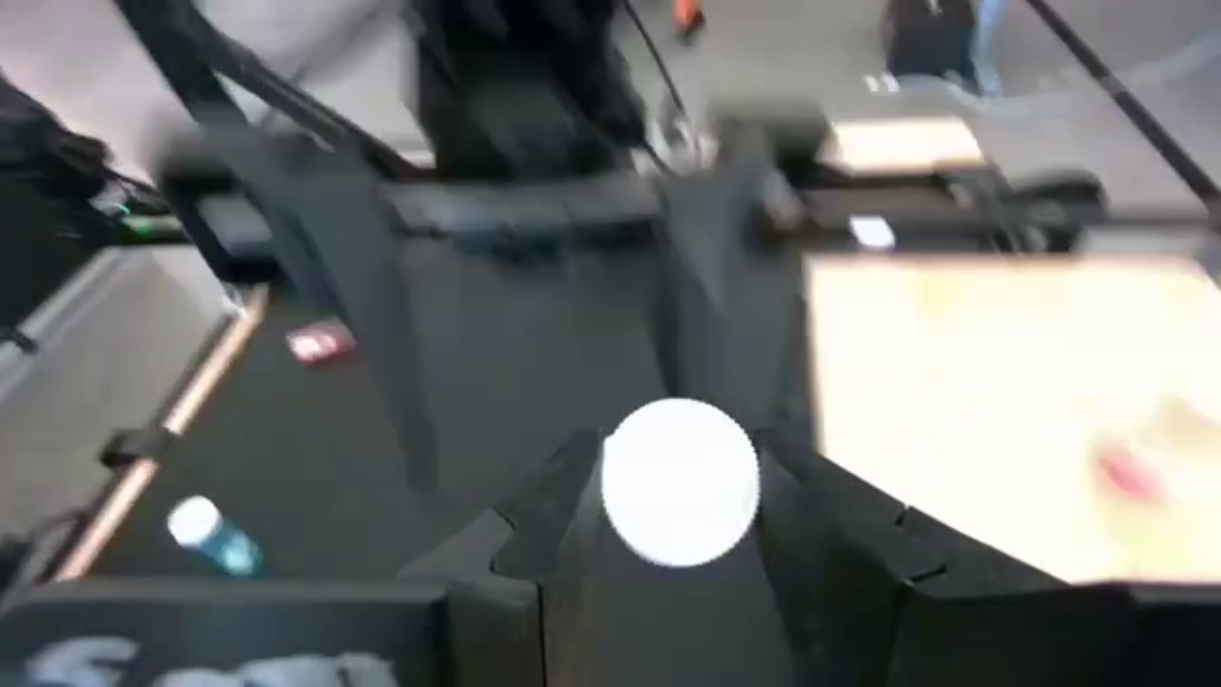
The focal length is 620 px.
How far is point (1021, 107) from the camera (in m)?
2.260
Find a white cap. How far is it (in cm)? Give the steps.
Pixel: (193, 521)
Endpoints: (177, 505), (209, 538)
Size in the image = sqrt((209 - 177)^2 + (538 - 505)^2) = 46 px
True size: about 3.1 cm
Distance from the camera = focal length * true size / size in the image = 620 * 3.1 / 46 = 41.8 cm
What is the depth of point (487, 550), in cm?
6.3
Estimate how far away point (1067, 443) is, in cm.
26.6
